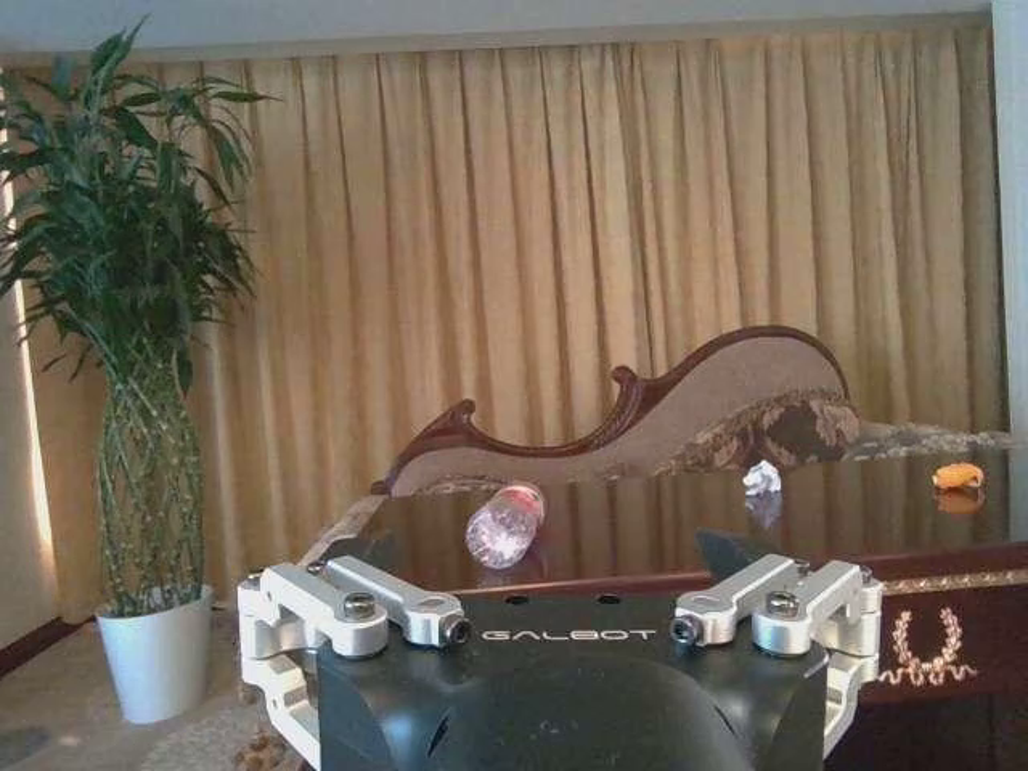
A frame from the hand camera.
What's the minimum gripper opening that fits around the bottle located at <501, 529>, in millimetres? around 63 millimetres
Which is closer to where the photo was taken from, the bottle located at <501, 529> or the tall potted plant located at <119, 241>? the bottle
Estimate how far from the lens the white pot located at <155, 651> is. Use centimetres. around 190.2 centimetres
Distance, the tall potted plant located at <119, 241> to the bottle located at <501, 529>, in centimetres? around 176.3 centimetres
